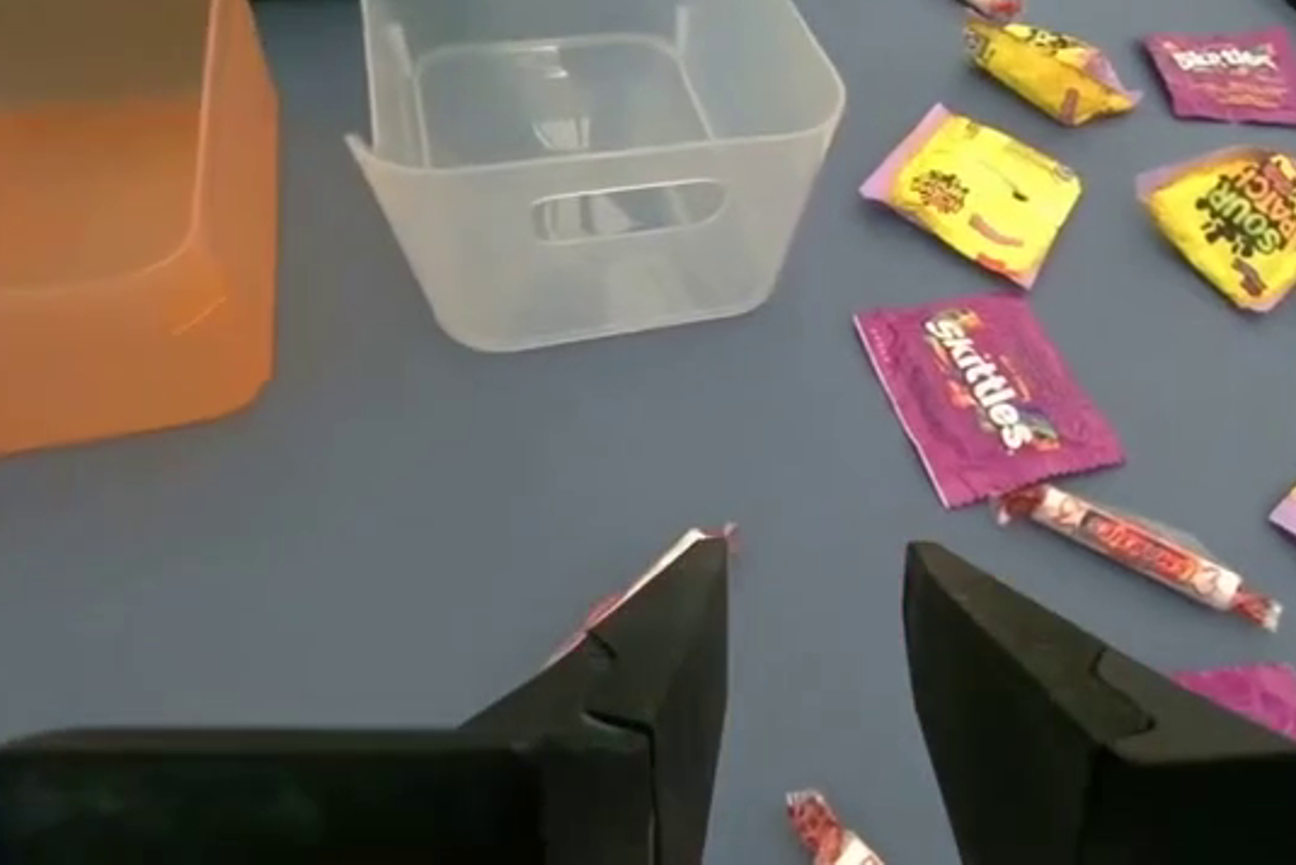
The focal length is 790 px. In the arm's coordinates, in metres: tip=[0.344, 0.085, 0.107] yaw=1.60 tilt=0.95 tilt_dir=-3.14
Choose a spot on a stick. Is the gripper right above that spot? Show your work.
Stick: pixel (1132, 548)
Where the gripper would land: (771, 751)
Gap right in the image ≈ 0.112 m
Gap up in the image ≈ 0.060 m
Image right, in the arm's axes = (cos(yaw), sin(yaw)) = (cos(1.60), sin(1.60)) = (-0.029, 1.000)
Image up, in the arm's axes = (-sin(yaw), cos(yaw)) = (-1.000, -0.029)
Move = gap right * image right + gap up * image up = 0.112 * (-0.029, 1.000) + 0.060 * (-1.000, -0.029) = (-0.063, 0.110) m
Goal = tip + move = (0.344, 0.085) + (-0.063, 0.110) = (0.281, 0.195) m
Distance to move = sqrt((-0.063)^2 + 0.110^2) = 0.127 m
Lined up (within 0.02 m)? 0.127 >= 0.02, so no
